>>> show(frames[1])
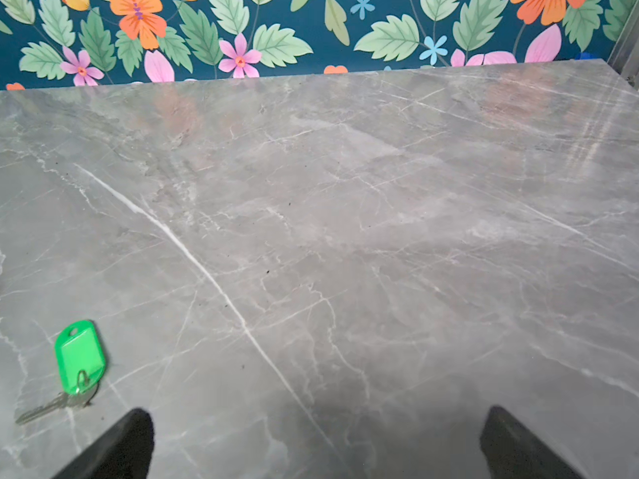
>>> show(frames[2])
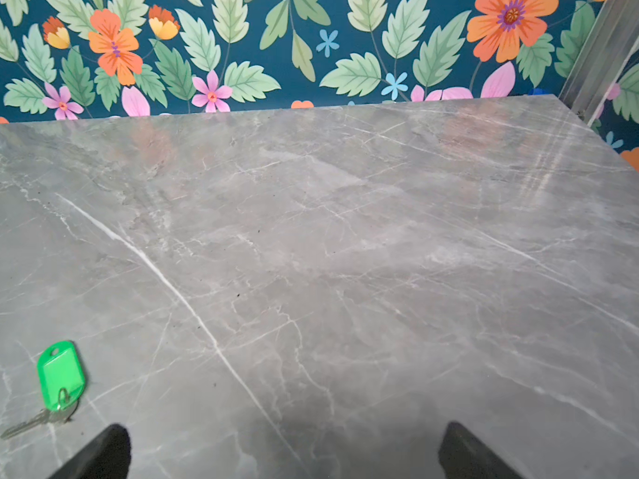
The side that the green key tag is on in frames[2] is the left.
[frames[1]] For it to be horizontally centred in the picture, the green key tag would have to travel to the right.
